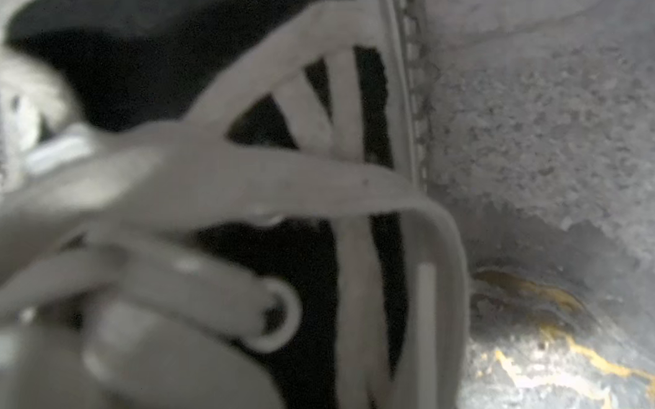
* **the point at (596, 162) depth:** 90 mm
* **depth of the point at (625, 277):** 94 mm
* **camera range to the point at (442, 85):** 97 mm
